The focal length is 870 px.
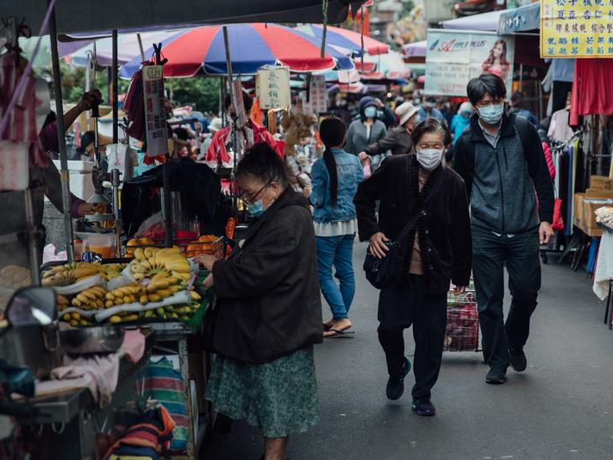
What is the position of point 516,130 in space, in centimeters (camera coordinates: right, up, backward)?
(155, 73, -642)

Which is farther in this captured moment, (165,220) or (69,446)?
(165,220)

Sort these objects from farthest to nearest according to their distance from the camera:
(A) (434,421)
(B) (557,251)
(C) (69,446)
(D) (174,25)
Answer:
(B) (557,251) → (D) (174,25) → (A) (434,421) → (C) (69,446)

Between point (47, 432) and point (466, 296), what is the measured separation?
4419 millimetres

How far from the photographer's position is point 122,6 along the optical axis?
6195 mm

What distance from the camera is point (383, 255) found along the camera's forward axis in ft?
18.9

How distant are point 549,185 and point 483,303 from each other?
1.00 meters

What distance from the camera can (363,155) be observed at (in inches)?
514

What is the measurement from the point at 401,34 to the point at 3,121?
185 ft

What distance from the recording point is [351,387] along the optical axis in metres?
6.75

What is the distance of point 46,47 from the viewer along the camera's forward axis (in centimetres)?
1143

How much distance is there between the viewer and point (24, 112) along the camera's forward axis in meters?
3.58

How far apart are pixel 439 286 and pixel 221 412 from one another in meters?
1.75

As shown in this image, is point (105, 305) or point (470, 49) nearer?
point (105, 305)

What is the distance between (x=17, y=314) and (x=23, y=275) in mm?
1219

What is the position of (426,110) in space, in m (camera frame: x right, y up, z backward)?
(3.26, 3.24, -23.70)

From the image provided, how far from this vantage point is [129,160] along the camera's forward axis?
7.23 m

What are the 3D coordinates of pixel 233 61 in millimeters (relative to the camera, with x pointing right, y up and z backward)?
(-873, 2003, -10415)

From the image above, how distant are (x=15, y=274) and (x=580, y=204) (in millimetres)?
8479

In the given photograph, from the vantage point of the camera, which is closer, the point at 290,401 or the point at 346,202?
the point at 290,401

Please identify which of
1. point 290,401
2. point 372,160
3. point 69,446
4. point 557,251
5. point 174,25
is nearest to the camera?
point 69,446

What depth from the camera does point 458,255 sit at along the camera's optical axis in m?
5.86

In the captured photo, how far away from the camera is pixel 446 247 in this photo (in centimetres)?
577
